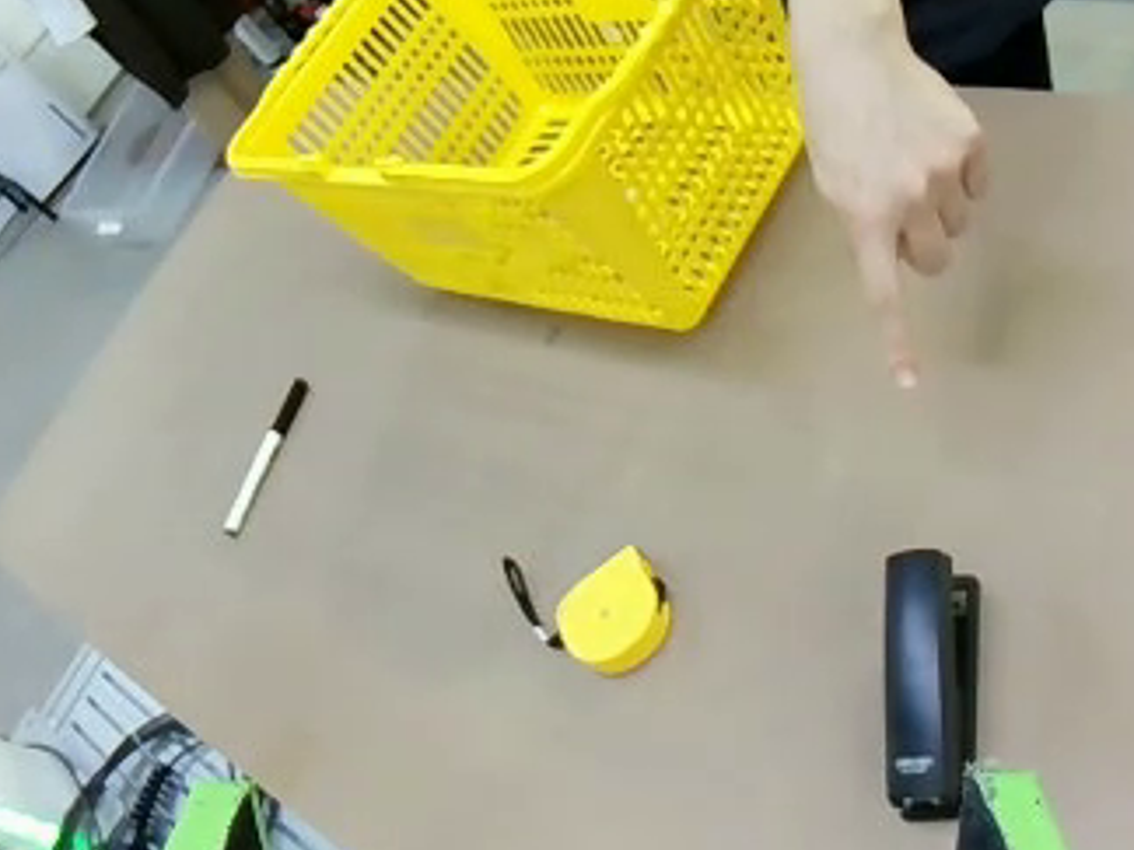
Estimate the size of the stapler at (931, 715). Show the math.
True size ~ 12.0 cm
Endpoints: (931, 550), (931, 820)
Size in the image = 820 - 550 = 270 px
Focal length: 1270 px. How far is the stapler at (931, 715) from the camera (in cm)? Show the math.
Depth = focal length * true size / size in the image = 1270 * 12.0 / 270 = 56.4 cm
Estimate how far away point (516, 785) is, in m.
0.666
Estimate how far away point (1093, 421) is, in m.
0.601
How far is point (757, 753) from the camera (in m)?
0.602
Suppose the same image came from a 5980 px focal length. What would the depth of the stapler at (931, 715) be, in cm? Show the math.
Depth = focal length * true size / size in the image = 5980 * 12.0 / 270 = 265.8 cm
